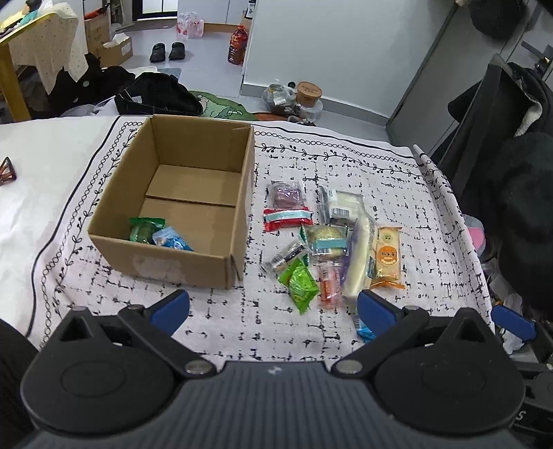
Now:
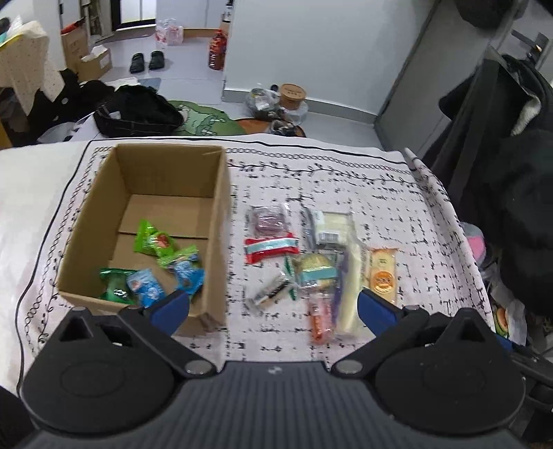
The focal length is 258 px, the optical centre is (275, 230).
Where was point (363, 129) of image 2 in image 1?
[375, 130]
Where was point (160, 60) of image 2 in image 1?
[180, 51]
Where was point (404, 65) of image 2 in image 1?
[418, 70]
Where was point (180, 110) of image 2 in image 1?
[199, 100]
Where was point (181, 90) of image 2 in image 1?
[200, 82]
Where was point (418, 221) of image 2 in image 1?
[423, 209]
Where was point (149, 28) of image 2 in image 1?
[170, 20]
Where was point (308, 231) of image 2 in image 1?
[321, 207]
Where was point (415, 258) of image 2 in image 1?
[418, 242]
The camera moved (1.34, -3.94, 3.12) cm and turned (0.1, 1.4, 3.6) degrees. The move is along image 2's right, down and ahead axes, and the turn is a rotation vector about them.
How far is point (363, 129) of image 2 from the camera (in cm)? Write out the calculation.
Same point in image 1: (375, 130)
Lens distortion: too large to triangulate
Depth by eye ≈ 136.9 cm
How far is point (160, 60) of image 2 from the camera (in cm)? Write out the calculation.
Same point in image 1: (180, 51)
Lens distortion: too large to triangulate
Depth by eye ≈ 133.8 cm
